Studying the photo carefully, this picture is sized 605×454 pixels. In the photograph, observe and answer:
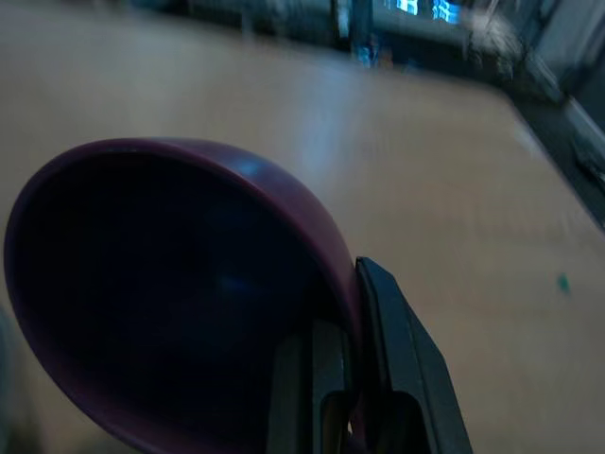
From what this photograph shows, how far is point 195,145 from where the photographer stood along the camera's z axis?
7.6 cm

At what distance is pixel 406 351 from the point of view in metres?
0.069

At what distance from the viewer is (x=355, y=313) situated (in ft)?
0.251

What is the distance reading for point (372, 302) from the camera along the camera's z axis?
0.078m

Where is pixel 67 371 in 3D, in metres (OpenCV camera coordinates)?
(-0.061, 0.039, 0.100)

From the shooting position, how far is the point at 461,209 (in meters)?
0.337

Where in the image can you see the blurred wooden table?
[444, 189]

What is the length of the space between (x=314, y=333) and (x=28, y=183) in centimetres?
6.5

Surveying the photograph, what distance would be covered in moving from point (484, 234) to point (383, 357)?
28.5 centimetres

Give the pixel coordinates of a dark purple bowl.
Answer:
(160, 293)

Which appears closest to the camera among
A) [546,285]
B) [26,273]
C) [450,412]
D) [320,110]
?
[450,412]

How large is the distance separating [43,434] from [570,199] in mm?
451

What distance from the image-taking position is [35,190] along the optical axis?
7.9 cm

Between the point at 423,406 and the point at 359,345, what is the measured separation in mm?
17

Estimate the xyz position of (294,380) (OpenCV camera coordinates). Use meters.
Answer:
(-0.001, 0.027, 0.065)

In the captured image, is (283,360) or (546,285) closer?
(283,360)

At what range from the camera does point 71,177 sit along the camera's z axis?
81mm

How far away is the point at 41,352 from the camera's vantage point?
0.095m

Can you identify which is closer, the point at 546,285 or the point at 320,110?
the point at 546,285
